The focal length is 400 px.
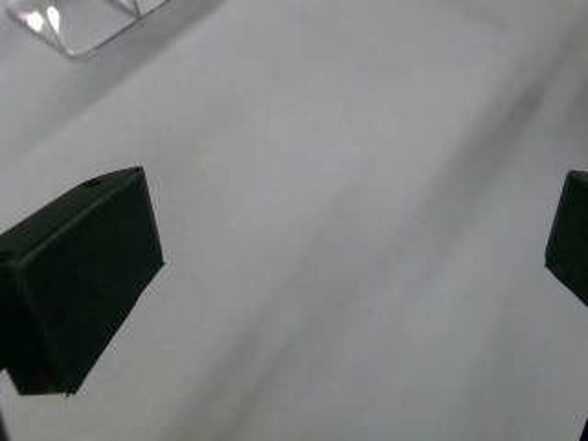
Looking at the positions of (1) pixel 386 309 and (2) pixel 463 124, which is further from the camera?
(2) pixel 463 124

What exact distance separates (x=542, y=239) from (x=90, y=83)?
237mm

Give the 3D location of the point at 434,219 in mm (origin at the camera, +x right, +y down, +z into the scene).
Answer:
(67, 0, 184)

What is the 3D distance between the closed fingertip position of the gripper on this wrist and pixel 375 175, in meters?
0.09

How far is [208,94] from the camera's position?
0.21 m

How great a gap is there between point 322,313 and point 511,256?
9.3 centimetres

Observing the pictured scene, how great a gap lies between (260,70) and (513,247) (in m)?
0.16

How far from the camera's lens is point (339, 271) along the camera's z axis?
17.3cm

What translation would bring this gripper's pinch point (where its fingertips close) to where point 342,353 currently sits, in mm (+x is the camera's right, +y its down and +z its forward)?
(5, 58, 51)

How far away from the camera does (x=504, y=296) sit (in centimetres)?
16.9

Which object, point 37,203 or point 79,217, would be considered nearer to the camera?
point 79,217

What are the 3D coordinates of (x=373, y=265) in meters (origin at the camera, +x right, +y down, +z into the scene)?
(0.036, 0.020, 0.174)

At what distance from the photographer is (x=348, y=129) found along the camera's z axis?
0.20m

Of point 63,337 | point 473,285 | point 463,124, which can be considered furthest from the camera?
point 463,124

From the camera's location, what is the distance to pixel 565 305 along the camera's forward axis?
0.17 meters

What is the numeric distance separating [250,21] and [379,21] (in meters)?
0.08

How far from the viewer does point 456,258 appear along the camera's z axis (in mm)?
176

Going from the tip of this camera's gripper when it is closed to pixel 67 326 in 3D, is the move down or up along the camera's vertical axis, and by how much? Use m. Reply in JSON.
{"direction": "down", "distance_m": 0.021}

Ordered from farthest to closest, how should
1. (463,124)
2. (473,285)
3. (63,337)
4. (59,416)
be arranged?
(463,124) > (473,285) > (59,416) > (63,337)

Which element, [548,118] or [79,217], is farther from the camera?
[548,118]

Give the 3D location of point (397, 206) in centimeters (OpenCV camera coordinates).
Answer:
(5.0, -0.7, 18.7)

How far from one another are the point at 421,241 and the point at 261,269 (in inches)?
2.89

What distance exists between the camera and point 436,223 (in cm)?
18.4

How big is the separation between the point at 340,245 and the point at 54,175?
13.1 cm

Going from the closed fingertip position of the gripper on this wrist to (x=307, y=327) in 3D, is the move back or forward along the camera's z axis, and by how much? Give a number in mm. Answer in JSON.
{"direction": "forward", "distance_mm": 55}

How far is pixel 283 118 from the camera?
0.673 ft

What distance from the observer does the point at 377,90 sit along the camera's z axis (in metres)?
0.21
